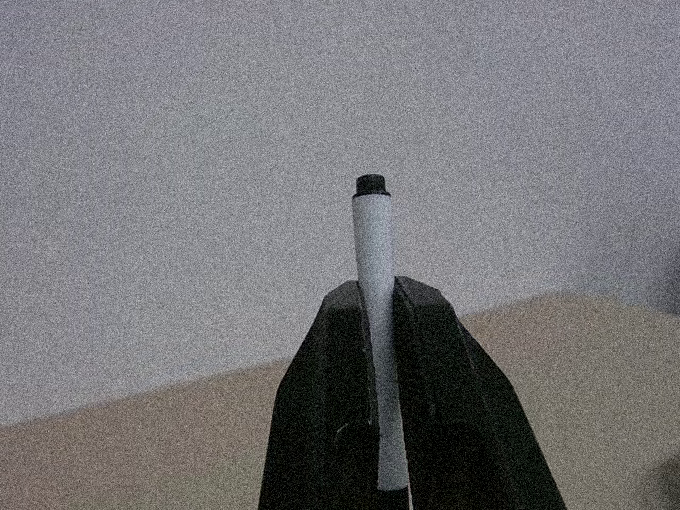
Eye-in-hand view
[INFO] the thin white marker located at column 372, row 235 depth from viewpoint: 0.091m.
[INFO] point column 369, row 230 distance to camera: 0.091m.
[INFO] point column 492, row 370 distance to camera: 0.066m.
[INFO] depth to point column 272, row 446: 0.058m.
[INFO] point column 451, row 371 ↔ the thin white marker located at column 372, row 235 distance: 0.037m.
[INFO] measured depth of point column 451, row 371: 0.063m.
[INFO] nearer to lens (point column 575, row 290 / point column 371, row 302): Point column 371, row 302.
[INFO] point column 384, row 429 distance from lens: 0.088m.
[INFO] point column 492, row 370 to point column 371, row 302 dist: 0.031m.
